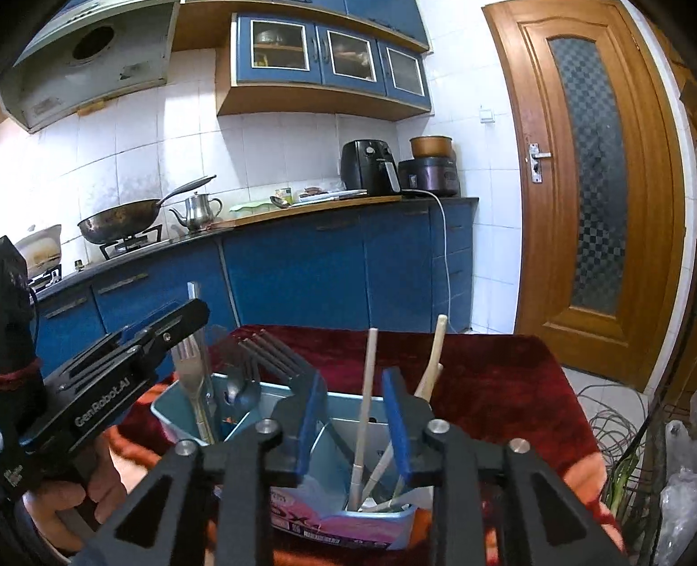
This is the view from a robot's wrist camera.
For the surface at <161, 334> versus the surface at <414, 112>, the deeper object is the surface at <414, 112>.
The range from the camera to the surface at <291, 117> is 1.186 m.
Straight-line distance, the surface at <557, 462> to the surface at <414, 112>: 1.681 m.
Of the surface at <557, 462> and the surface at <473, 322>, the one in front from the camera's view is the surface at <557, 462>.
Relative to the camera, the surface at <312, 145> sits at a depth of 1.283 m.
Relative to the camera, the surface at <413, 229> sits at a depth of 1.083 m.
